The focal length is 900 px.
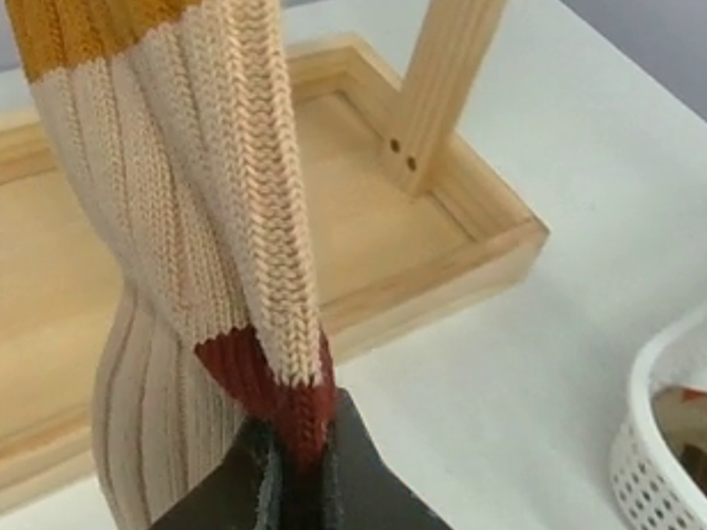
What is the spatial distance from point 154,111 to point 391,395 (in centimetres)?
44.9

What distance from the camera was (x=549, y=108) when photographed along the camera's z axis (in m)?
0.803

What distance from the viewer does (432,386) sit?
0.572 metres

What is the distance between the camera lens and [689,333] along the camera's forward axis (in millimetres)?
538

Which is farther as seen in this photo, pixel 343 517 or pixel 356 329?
pixel 356 329

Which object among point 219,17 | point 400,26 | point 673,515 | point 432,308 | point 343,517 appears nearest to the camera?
point 343,517

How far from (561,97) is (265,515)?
0.770 meters

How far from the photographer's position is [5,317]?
52.5cm

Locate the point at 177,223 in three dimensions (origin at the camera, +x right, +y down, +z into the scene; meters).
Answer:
(-0.025, -0.006, 0.130)

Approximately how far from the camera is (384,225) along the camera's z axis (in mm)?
650

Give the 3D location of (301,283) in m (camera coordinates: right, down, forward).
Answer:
(-0.007, 0.003, 0.121)

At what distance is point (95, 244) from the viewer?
578 mm

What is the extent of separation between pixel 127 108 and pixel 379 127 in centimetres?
58.4

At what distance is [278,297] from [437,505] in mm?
421

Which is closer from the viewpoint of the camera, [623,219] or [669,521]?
[669,521]

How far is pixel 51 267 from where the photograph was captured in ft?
1.830

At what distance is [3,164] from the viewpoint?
58.3 cm

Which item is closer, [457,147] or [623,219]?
[457,147]

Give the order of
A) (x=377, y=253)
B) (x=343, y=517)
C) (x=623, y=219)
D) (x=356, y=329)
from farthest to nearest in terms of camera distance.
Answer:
1. (x=623, y=219)
2. (x=377, y=253)
3. (x=356, y=329)
4. (x=343, y=517)

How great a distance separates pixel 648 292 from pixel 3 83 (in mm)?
506

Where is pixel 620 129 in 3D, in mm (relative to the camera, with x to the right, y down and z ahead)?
(234, -119, 806)

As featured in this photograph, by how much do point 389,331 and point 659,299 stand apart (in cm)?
22.7

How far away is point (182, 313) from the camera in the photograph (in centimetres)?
13.5
